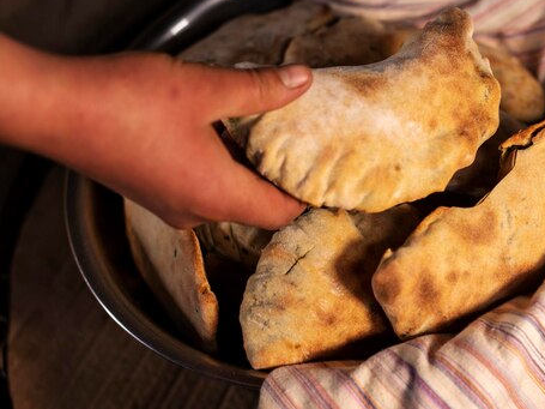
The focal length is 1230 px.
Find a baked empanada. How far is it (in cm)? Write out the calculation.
Position in the image: (381, 124)
Edge pixels: (261, 172), (494, 78)
Size in the image = √((494 − 261)² + (172 − 78)²) = 251 px
True size ≈ 15.0 cm
Distance = focal length × true size ÷ size in the image = 1230 × 15.0 ÷ 251 = 73.5 cm
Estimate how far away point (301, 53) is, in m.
0.876
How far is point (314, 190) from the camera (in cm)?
72.1
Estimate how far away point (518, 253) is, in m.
0.770
